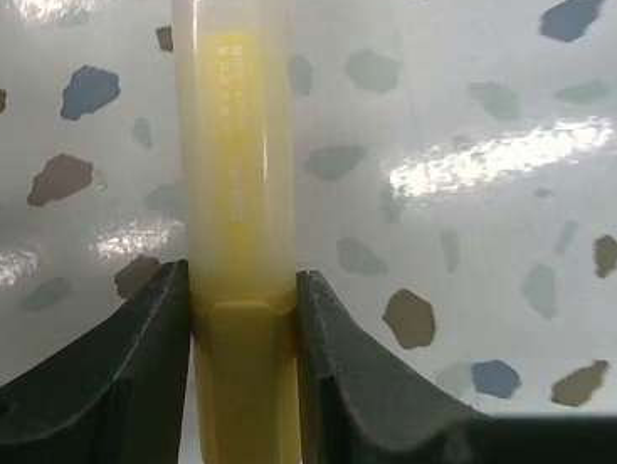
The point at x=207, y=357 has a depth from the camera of 142 millimetres.
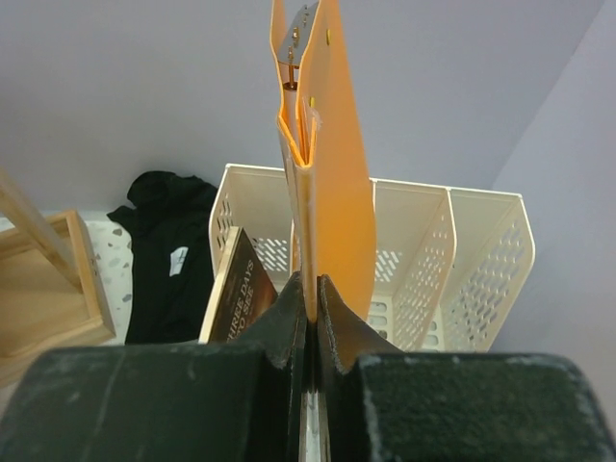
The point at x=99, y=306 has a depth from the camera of 547 millimetres.
